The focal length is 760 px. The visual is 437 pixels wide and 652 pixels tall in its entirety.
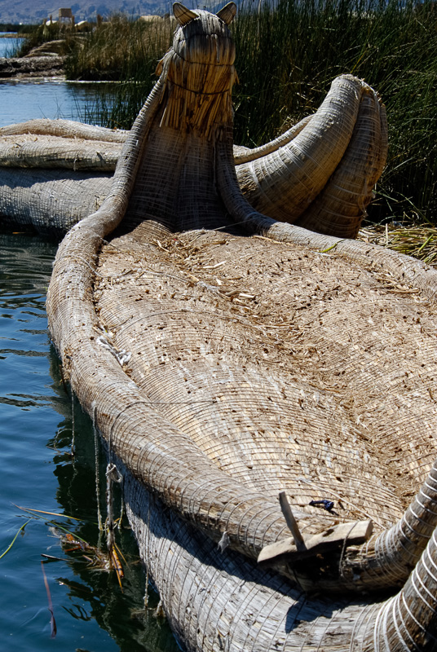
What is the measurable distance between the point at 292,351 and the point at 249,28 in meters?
5.40

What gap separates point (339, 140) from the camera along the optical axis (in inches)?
212

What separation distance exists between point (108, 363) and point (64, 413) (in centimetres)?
108

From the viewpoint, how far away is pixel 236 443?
2562mm

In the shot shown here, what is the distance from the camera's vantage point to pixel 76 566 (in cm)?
280

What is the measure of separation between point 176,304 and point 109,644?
65.9 inches

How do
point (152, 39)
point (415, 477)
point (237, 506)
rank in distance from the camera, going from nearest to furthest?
point (237, 506)
point (415, 477)
point (152, 39)

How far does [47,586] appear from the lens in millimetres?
2662

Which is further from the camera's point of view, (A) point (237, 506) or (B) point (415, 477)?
(B) point (415, 477)

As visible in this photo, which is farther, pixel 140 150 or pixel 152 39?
pixel 152 39

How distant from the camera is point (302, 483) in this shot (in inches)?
93.2

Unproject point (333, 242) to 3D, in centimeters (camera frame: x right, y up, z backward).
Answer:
(69, 50, -461)

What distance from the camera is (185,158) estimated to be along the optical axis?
540 cm

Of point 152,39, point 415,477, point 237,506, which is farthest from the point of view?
point 152,39

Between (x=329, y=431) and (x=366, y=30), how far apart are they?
5.75 m

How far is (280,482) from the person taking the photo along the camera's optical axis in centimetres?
235

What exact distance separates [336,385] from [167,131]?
2.78m

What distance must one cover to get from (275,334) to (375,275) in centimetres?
87

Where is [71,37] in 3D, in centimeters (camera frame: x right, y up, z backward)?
(-494, 970, -2561)

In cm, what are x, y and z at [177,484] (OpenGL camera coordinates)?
(-12, -45, -218)

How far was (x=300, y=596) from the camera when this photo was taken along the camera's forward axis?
184cm

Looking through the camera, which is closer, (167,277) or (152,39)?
(167,277)

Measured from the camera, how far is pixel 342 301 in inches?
146
